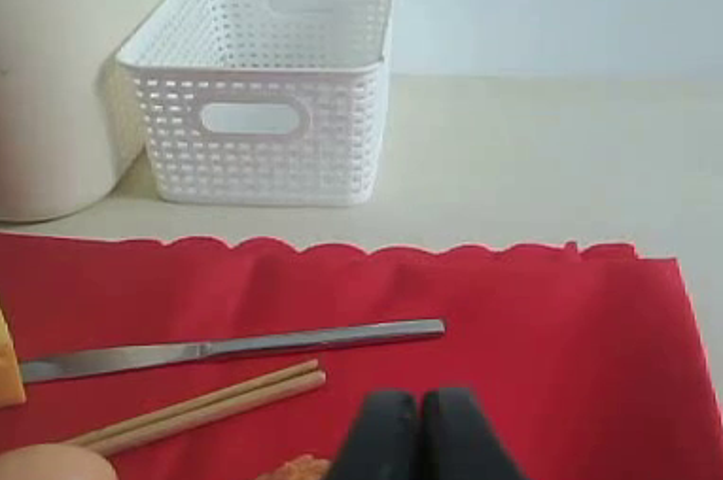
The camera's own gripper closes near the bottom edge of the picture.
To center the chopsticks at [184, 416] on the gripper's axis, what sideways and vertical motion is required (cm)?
9.1 left, then 14.5 down
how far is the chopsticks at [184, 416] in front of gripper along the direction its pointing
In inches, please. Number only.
9.1
